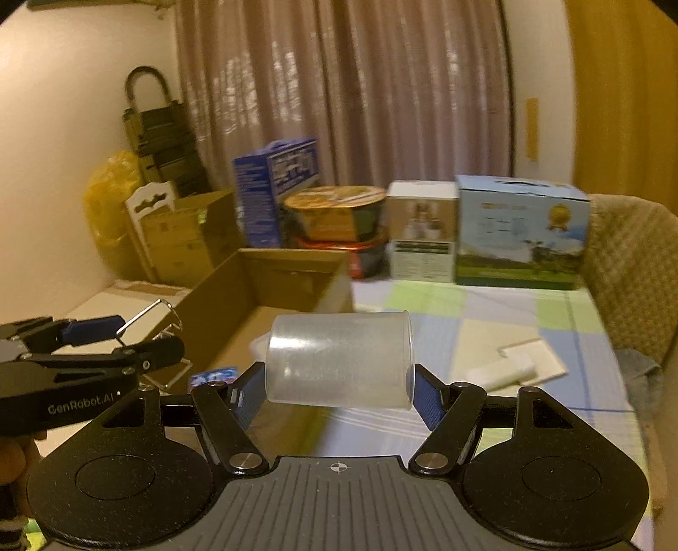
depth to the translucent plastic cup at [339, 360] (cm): 13
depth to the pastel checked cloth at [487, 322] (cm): 51
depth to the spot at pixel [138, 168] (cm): 134
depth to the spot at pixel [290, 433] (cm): 33
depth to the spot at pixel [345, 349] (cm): 13
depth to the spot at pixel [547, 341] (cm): 44
